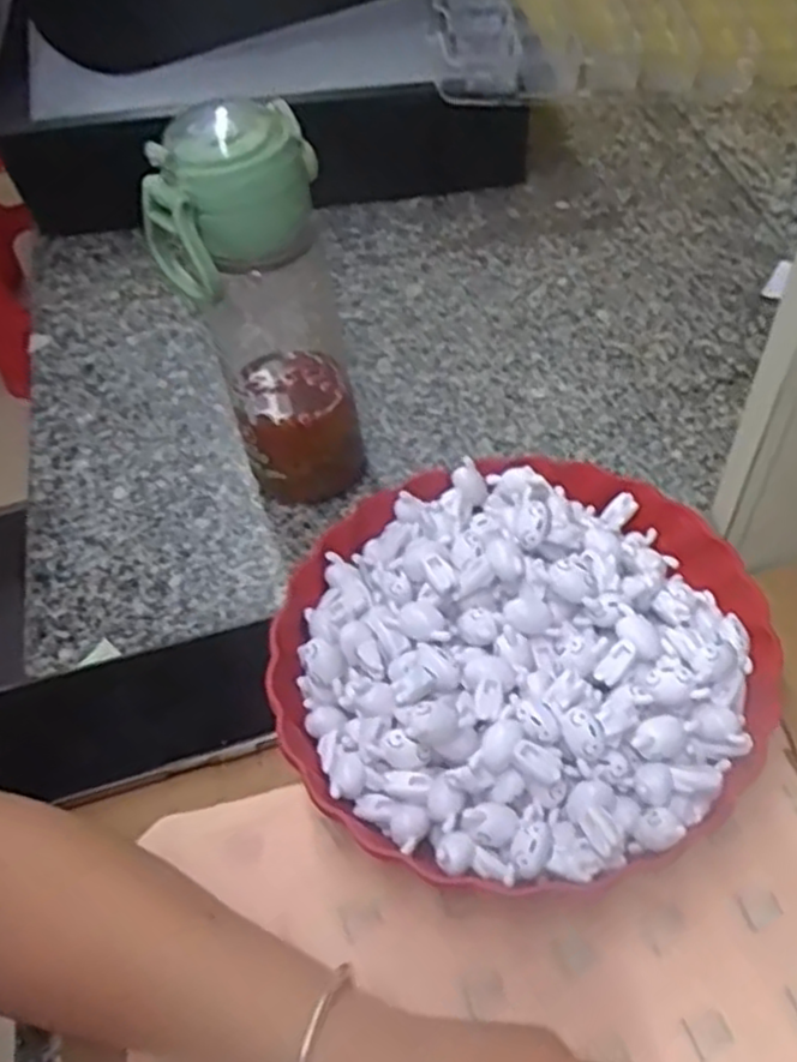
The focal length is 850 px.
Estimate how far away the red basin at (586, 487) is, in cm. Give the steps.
Edge pixels: (267, 676), (780, 676)
Real size ≈ 25.8 cm
Size in pixels = 780 - 267 = 513 px
Distance = focal length · real size / size in pixels = 850 · 25.8 / 513 = 42.7 cm
